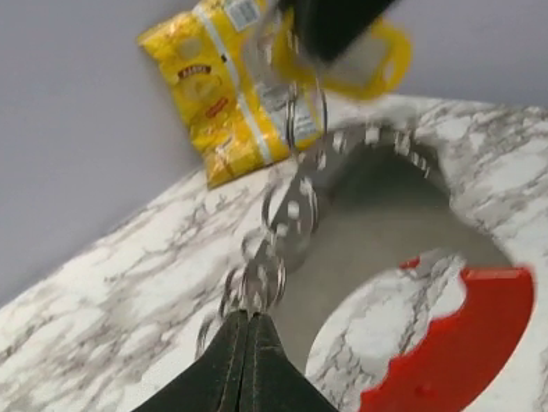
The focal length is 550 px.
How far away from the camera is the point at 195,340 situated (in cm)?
45.7

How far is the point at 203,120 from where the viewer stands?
28.10 inches

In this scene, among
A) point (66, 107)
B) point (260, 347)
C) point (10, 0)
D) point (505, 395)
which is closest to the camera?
point (260, 347)

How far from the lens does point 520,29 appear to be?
658mm

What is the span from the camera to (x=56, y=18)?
57.2 cm

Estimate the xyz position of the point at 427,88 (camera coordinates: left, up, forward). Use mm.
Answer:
(-217, 165, 786)

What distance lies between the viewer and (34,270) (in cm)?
60.4

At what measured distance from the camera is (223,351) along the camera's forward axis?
109 mm

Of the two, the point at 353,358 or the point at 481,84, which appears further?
the point at 481,84

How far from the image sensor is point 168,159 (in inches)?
27.87

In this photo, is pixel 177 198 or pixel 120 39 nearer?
pixel 120 39

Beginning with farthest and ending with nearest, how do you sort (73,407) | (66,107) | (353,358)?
1. (66,107)
2. (73,407)
3. (353,358)

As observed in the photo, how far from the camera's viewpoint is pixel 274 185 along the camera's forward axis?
2.113 feet

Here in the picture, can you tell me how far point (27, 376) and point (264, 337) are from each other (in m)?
0.430

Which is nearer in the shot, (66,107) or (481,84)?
(66,107)

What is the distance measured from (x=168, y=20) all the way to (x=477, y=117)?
0.385 m

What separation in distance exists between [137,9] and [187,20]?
2.27 inches

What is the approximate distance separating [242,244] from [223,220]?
0.063m

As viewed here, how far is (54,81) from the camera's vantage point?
0.584 metres

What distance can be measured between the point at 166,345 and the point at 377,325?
18.1 centimetres

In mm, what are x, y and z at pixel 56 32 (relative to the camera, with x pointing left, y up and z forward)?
(223, 177, 574)

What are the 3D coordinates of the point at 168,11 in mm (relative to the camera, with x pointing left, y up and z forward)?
(125, 229, 668)

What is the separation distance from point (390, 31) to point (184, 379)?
104mm
